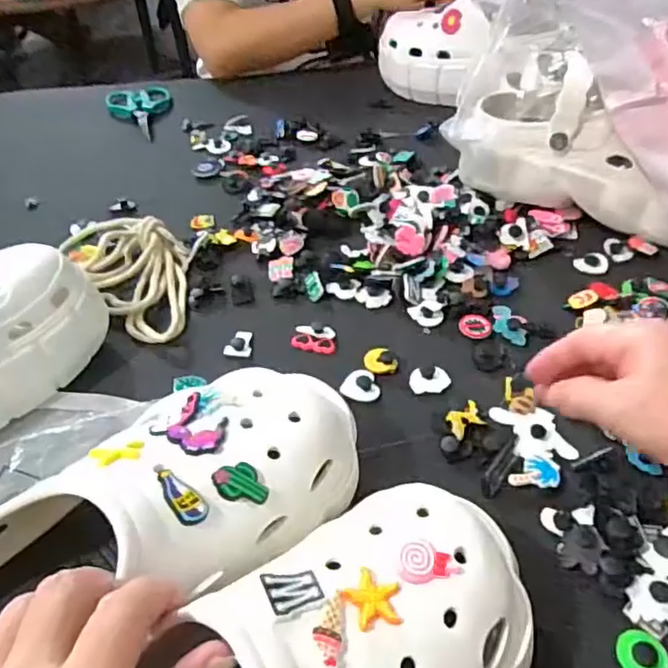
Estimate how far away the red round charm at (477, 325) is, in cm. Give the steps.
Edges: (458, 327), (492, 327)
Actual size parallel to the image plane ≈ 2.7 cm
Apparent size = 492 - 458 = 34 px
Focal length ≈ 620 px
Distance = focal length * actual size / apparent size = 620 * 2.7 / 34 = 49.2 cm
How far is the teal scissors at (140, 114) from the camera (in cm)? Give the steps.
Edges: (105, 98), (151, 128)
Actual size parallel to the image plane ≈ 7.1 cm
Apparent size = sqrt((151 - 105)^2 + (128 - 98)^2) = 55 px
Distance = focal length * actual size / apparent size = 620 * 7.1 / 55 = 80.0 cm
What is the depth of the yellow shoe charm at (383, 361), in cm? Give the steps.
Edges: (363, 361), (398, 361)
Actual size parallel to the image plane ≈ 2.7 cm
Apparent size = 398 - 363 = 35 px
Distance = focal length * actual size / apparent size = 620 * 2.7 / 35 = 47.8 cm
